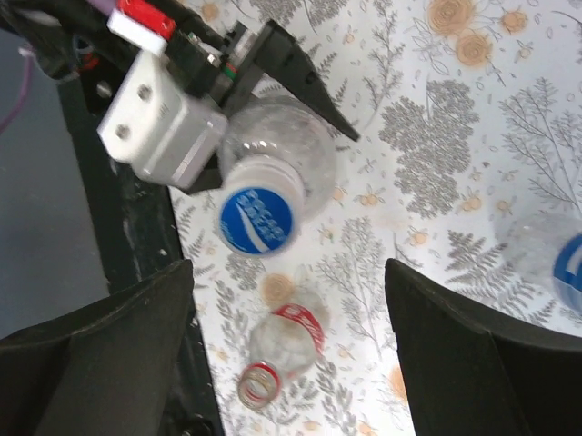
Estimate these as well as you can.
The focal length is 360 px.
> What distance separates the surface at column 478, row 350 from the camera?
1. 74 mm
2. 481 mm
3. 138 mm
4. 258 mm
1
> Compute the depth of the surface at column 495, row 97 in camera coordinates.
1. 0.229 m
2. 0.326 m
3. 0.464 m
2
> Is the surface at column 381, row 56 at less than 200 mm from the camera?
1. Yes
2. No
2
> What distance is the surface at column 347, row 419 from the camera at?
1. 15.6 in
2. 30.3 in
1
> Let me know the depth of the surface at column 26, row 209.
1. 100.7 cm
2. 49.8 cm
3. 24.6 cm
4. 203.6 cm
2
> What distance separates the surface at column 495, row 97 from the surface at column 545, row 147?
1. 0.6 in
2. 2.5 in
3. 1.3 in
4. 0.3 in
2
